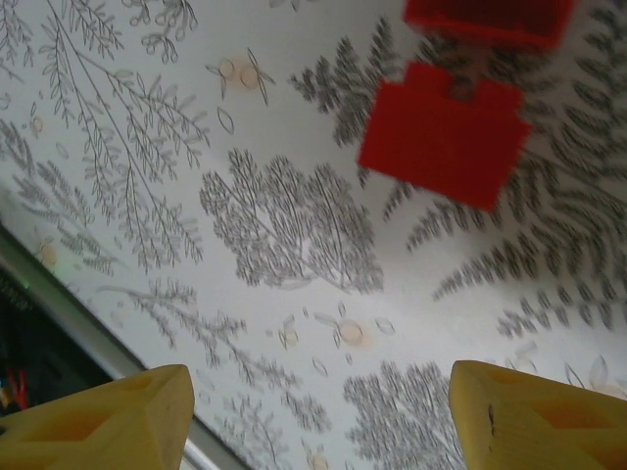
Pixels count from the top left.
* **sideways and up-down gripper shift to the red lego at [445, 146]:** 3 cm to the right, 5 cm up
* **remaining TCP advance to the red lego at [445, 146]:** 1 cm
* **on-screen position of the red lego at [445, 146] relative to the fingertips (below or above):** above
